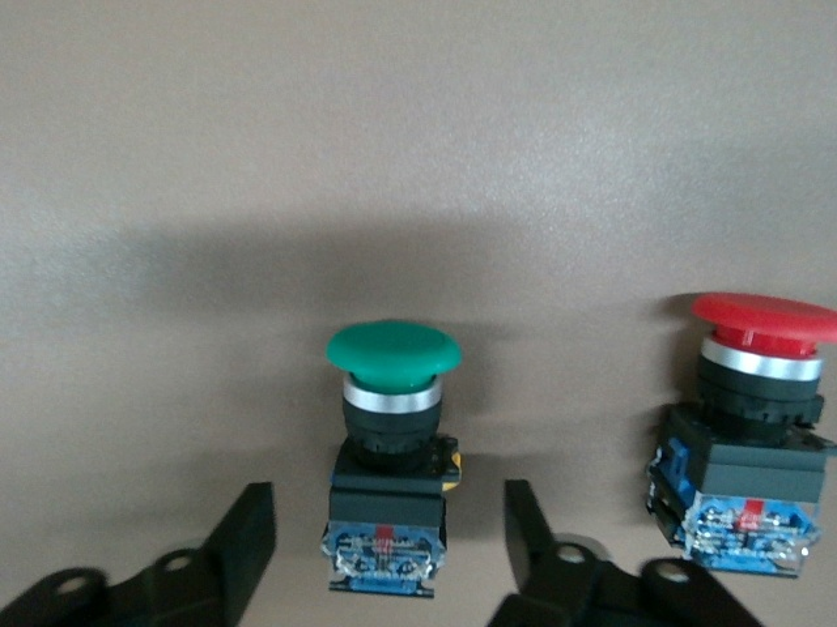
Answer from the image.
Let me know the depth of the green button at 392,452. Tell me briefly. -> 0.144 metres.
Is the red-capped button at 751,418 less than 0.08 metres from the gripper's fingertips? -> no
which direction should the robot hand go, and how much, to face the green button at 392,452 straight on
Use a full sentence. -> Move 0.003 metres to the right and 0.023 metres up to align with the green button at 392,452.
